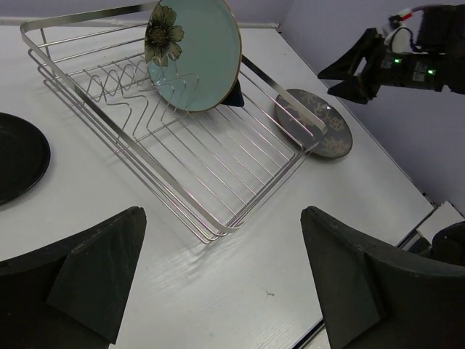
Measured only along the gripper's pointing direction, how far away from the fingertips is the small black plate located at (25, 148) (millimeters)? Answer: about 198 mm
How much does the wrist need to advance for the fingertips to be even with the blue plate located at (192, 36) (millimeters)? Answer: about 412 mm
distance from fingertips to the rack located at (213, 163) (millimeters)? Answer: about 366 mm
